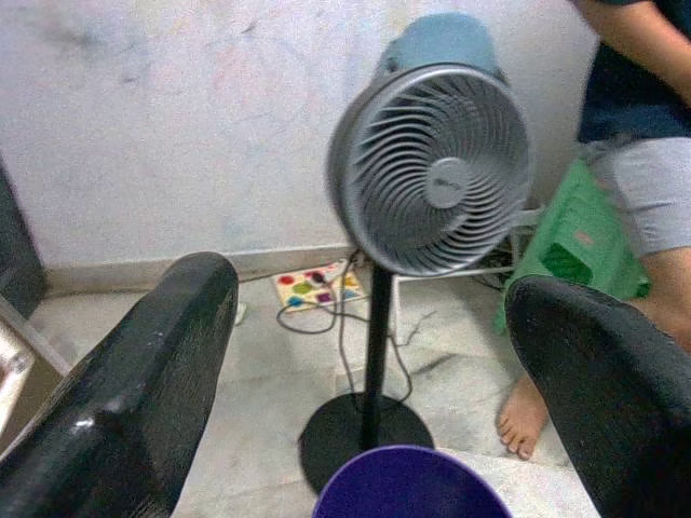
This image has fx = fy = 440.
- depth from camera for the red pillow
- no red pillow in view
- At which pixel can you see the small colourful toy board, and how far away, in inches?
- (315, 290), 52.8 in
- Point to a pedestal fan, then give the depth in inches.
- (432, 173), 19.4 in
